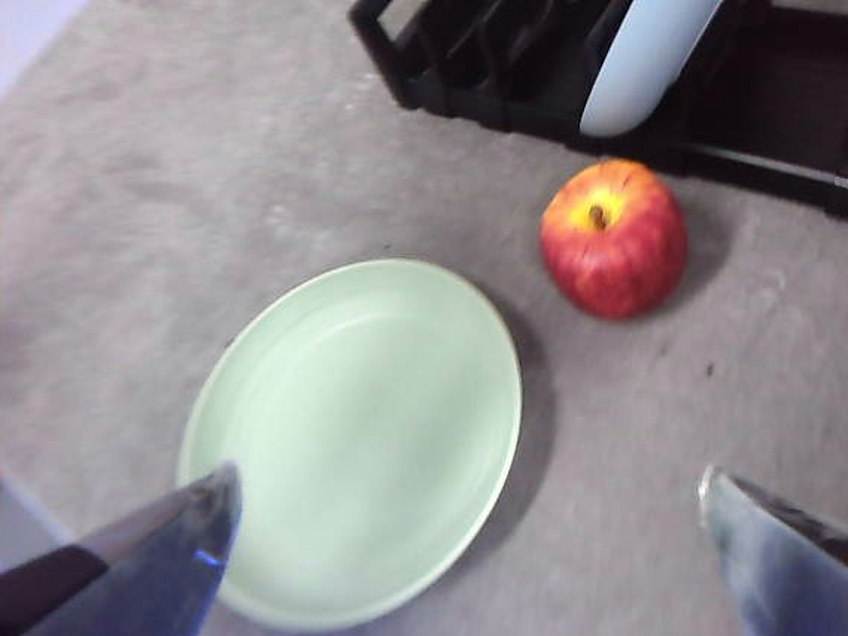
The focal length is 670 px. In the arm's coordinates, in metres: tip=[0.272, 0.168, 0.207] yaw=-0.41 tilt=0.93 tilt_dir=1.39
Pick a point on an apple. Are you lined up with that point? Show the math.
Apple: pixel (611, 224)
Going straight down, the gripper lands at: (601, 631)
Error right in the picture ≈ 0.029 m
Error up in the picture ≈ 0.165 m
Picture right, in the arm's axes = (cos(yaw), sin(yaw)) = (cos(-0.41), sin(-0.41)) = (0.917, -0.399)
Picture up, in the arm's axes = (-sin(yaw), cos(yaw)) = (0.399, 0.917)
Move = error right × picture right + error up × picture up = 0.029 × (0.917, -0.399) + 0.165 × (0.399, 0.917) = (0.092, 0.140) m
New position = tip + move = (0.272, 0.168) + (0.092, 0.140) = (0.364, 0.308) m
Length of the move = √(0.092² + 0.140²) = 0.168 m
Lined up (within 0.02 m)? 0.168 ≥ 0.02, so no
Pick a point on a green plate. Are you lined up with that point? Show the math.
Green plate: pixel (364, 402)
Going straight down, the gripper lands at: (601, 631)
Error right in the picture ≈ -0.126 m
Error up in the picture ≈ 0.126 m
Picture right, in the arm's axes = (cos(yaw), sin(yaw)) = (cos(-0.41), sin(-0.41)) = (0.917, -0.399)
Picture up, in the arm's axes = (-sin(yaw), cos(yaw)) = (0.399, 0.917)
Move = error right × picture right + error up × picture up = -0.126 × (0.917, -0.399) + 0.126 × (0.399, 0.917) = (-0.065, 0.166) m
New position = tip + move = (0.272, 0.168) + (-0.065, 0.166) = (0.207, 0.334) m
Length of the move = √((-0.065)² + 0.166²) = 0.178 m
Lined up (within 0.02 m)? 0.178 ≥ 0.02, so no
